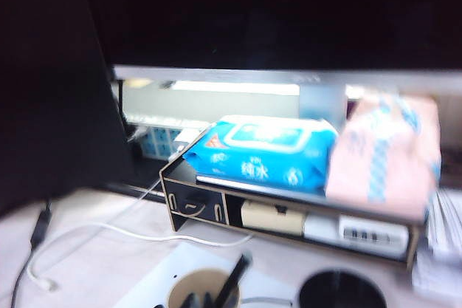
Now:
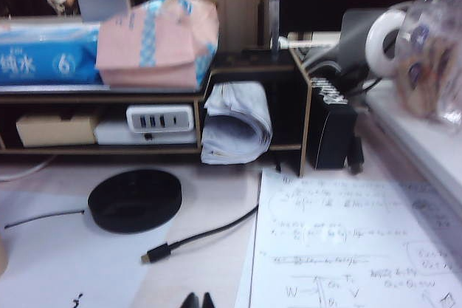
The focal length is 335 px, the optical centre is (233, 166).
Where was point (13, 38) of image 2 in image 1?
[250, 142]
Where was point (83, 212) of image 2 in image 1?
[291, 305]
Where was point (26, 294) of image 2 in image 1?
out of view
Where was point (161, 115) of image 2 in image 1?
[375, 232]
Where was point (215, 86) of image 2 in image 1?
hidden
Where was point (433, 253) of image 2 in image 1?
out of view
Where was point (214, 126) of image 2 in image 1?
[429, 253]
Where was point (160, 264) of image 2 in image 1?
out of view
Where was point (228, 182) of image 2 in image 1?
[432, 305]
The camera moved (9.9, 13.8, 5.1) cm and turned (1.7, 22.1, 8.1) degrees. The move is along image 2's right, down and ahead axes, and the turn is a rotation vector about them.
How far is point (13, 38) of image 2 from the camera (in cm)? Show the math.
Same point in image 1: (250, 142)
Lens distortion: small
Without the rotation = (250, 142) rotated by (-1.7, -22.1, -8.1) degrees = (114, 158)
Shift in y = 158 - 38 = 120 px
Pixels from centre = 158 - 166 = -8 px
Depth = (focal length * move down - pixels from centre * move ahead) / shift = (335 * 13.8 - (-8) * 5.1) / 120 = (4623 - (-40.8)) / 120 = 4663.8 / 120 = 38.9 cm
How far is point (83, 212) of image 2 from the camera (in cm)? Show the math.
Same point in image 1: (291, 305)
Lens distortion: small
Without the rotation = (291, 305) rotated by (-1.7, -22.1, -8.1) degrees = (181, 316)
Shift in y = 316 - 212 = 104 px
Pixels from centre = 316 - 166 = 150 px
Depth = (focal length * move down - pixels from centre * move ahead) / shift = (335 * 13.8 - 150 * 5.1) / 104 = (4623 - 765) / 104 = 3858 / 104 = 37.1 cm
